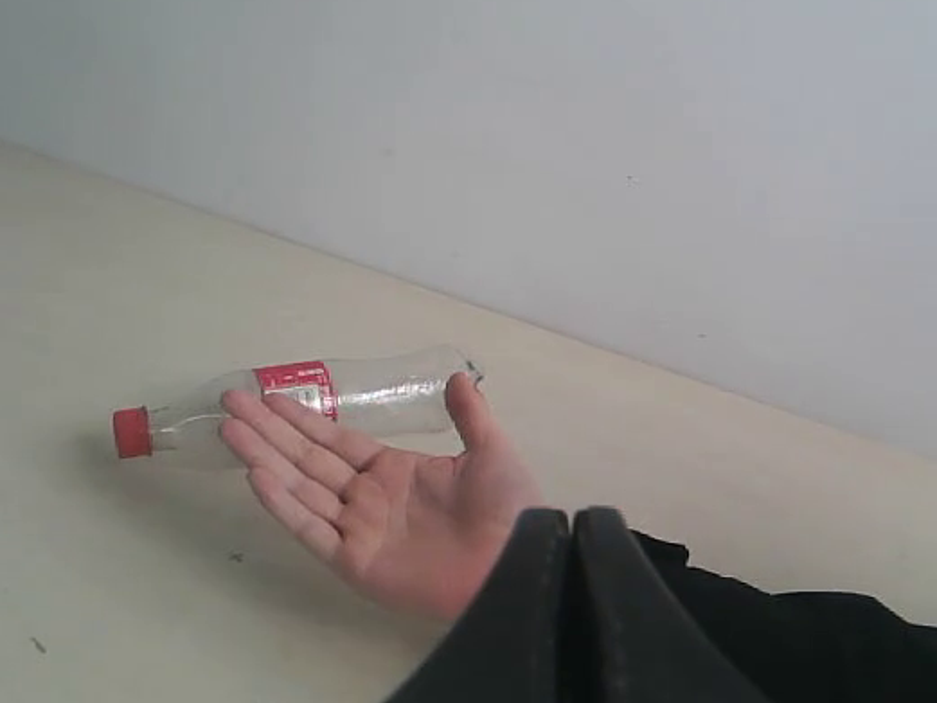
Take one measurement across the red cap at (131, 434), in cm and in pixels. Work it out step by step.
Physical size ≈ 2.9 cm
Edges: (129, 408), (134, 454)
Size in pixels = √((134 − 129)² + (454 − 408)²) = 46 px
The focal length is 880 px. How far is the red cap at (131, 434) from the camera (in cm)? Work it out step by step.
Depth = focal length × physical size / size in pixels = 880 × 2.9 / 46 = 55.5 cm
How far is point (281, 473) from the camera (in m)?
0.41
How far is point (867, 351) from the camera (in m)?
0.73
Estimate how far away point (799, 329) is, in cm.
74.6
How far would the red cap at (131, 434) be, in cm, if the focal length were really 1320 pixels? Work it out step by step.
Depth = focal length × physical size / size in pixels = 1320 × 2.9 / 46 = 83.2 cm
